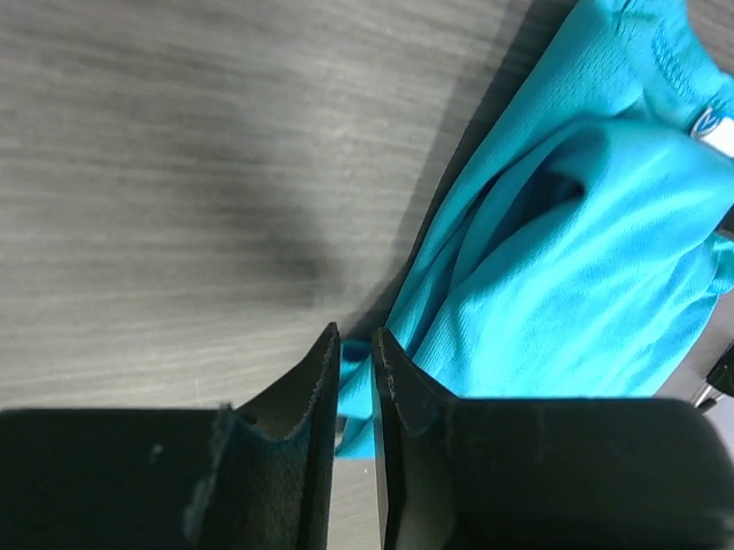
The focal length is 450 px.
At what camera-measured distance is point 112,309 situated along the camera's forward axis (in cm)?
12.3

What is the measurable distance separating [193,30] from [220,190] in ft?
0.122

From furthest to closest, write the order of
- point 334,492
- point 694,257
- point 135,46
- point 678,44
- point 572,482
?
point 334,492 > point 694,257 > point 678,44 > point 135,46 > point 572,482

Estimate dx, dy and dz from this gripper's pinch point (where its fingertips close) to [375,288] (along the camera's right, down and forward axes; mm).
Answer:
(6, -14, 15)

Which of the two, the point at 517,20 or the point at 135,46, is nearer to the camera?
the point at 135,46

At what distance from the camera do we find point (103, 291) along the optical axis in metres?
0.118

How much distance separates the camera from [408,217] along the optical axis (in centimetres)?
15.0

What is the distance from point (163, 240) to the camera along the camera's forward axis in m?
0.117

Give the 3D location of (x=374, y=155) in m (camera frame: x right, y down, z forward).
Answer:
(0.002, -0.035, 0.129)

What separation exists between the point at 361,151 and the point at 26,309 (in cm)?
9.6

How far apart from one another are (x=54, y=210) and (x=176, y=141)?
0.031m

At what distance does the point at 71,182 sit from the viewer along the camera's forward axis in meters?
0.099

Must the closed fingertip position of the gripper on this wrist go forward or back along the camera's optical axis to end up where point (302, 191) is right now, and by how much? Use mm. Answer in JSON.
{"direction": "back", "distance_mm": 23}

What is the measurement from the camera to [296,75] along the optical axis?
0.348ft

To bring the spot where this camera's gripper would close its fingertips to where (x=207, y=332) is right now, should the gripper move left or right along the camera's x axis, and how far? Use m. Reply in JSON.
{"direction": "left", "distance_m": 0.048}

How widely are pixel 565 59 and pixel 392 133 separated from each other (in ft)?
0.177

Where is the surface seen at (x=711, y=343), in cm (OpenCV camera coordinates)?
(32.7, 6.2, 42.3)

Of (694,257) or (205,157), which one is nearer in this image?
(205,157)

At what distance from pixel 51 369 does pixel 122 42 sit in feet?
0.299

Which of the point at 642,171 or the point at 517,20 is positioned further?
the point at 642,171

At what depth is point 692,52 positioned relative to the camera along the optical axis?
0.151m

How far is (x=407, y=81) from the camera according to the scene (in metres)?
0.120

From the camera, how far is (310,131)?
11.6 centimetres

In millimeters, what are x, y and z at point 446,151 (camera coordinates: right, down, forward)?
(25, -39, 140)

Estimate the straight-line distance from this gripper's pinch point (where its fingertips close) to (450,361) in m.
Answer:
0.041

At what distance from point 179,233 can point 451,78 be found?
0.085 m

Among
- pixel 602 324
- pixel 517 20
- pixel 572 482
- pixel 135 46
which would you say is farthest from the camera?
pixel 602 324
